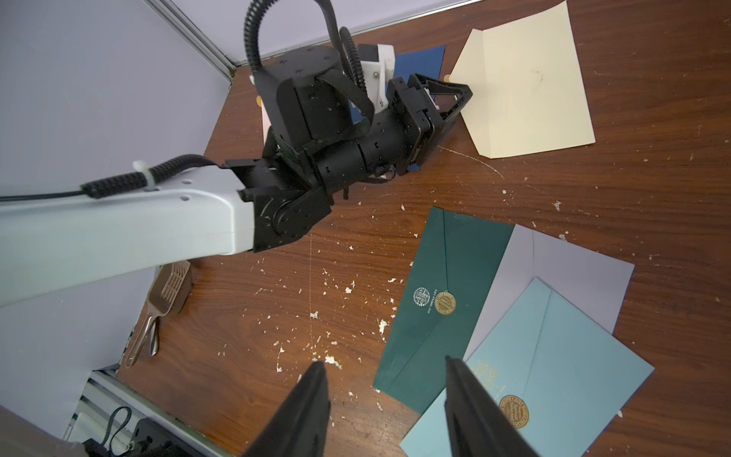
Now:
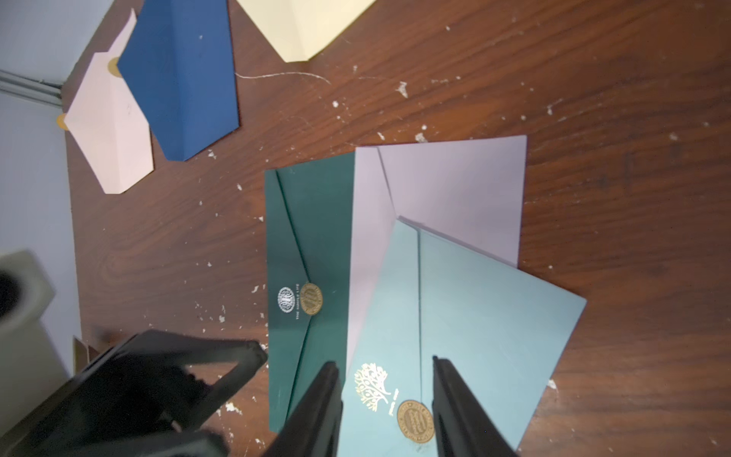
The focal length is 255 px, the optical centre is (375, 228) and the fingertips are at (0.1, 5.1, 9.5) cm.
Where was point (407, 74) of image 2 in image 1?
[562, 198]
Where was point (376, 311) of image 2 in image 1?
[502, 330]
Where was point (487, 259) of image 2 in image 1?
[594, 324]
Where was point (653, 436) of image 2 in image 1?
out of view
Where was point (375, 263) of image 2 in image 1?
[509, 299]
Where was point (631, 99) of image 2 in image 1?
[698, 271]
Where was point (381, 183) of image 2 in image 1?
[529, 252]
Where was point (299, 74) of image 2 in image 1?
[481, 162]
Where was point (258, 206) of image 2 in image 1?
[416, 226]
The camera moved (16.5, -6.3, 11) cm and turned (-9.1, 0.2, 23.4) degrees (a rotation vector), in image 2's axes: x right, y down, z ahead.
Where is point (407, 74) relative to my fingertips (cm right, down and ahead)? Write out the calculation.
Match in image 1: (562, 198)
Lens distortion: small
With the camera's turn undone = (562, 198) rotated by (9.1, -0.2, -23.4) degrees = (534, 80)
Shift in x = 534 - 407 = 127 px
Pixels from centre = 534 - 375 = 159 px
Depth = (focal length * move right - pixels from centre * move ahead) / shift = (255 * 16.5 - 159 * 11) / 127 = (4207.5 - 1749) / 127 = 2458.5 / 127 = 19.4 cm
Right of the camera: about 2.4 cm
Down from the camera: about -10.9 cm
Offset = (right, down, depth) - fingertips = (2.4, -10.9, 19.4) - (0.1, 5.1, 9.5) = (2.3, -16.0, 9.9) cm
Would the fingertips close on that exact spot? no
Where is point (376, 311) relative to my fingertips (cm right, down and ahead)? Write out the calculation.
Match in image 1: (502, 330)
Lens distortion: small
With the camera's turn undone = (502, 330) rotated by (9.1, -0.2, -23.4) degrees = (518, 231)
Shift in x = 518 - 376 = 142 px
Pixels from centre = 518 - 375 = 143 px
Depth = (focal length * move right - pixels from centre * move ahead) / shift = (255 * 16.5 - 143 * 11) / 142 = (4207.5 - 1573) / 142 = 2634.5 / 142 = 18.6 cm
Right of the camera: about 0.1 cm
Down from the camera: about 5.7 cm
Offset = (right, down, depth) - fingertips = (0.1, 5.7, 18.6) - (0.1, 5.1, 9.5) = (0.0, 0.6, 9.1) cm
Would the fingertips close on that exact spot? no
